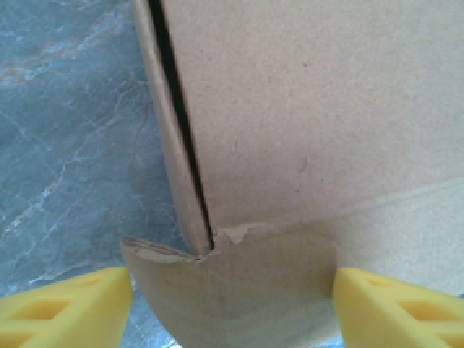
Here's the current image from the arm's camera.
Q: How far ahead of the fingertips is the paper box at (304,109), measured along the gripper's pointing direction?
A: 0.9 inches
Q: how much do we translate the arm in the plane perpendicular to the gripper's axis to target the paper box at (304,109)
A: Right by 0.9 inches / up by 2.0 inches
